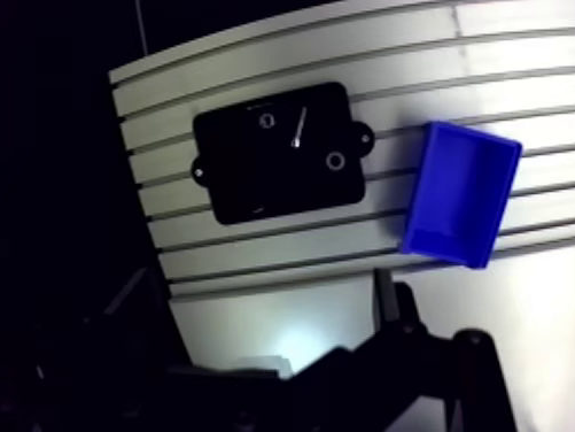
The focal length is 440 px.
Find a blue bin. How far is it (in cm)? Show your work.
Location: (469, 156)
Endpoints: (446, 260), (476, 131)
Size in the image = √((476 − 446)² + (260 − 131)²) = 132 px
Actual size ≈ 16.2 cm
Distance from the camera = focal length × actual size ÷ size in the image = 440 × 16.2 ÷ 132 = 54.0 cm
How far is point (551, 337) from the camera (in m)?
0.579
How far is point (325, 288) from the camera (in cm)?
58.9
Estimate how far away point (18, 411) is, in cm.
8.5
